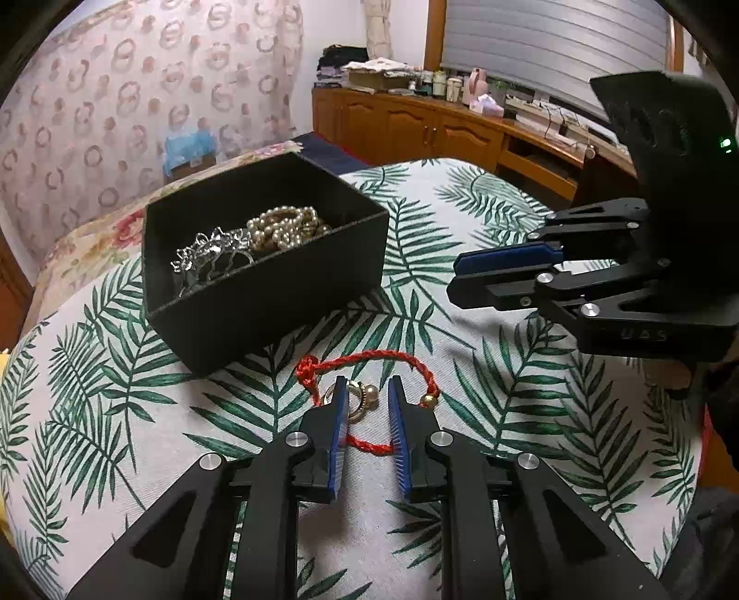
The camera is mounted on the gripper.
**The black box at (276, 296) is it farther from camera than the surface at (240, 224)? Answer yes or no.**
No.

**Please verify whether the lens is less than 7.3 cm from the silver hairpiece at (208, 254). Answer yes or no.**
No.

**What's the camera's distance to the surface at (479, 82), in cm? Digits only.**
103

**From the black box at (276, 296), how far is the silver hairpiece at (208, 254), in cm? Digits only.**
9

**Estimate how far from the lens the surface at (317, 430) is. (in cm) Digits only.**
9

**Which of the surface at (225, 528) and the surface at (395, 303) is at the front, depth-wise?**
surface at (225, 528)

